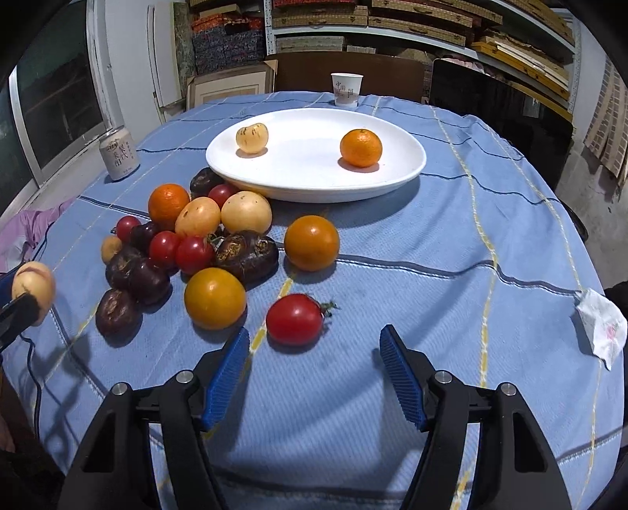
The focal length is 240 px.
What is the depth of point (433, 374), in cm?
7.4
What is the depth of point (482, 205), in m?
0.221
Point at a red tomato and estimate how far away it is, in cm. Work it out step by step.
Location: (295, 319)
Opposite edges: (269, 308), (320, 333)
Size in the image = √((320 − 269)² + (333 − 308)²) = 57 px
True size ≈ 3.1 cm
Depth = focal length × true size / size in the image = 240 × 3.1 / 57 = 13.1 cm
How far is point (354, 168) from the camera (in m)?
0.252
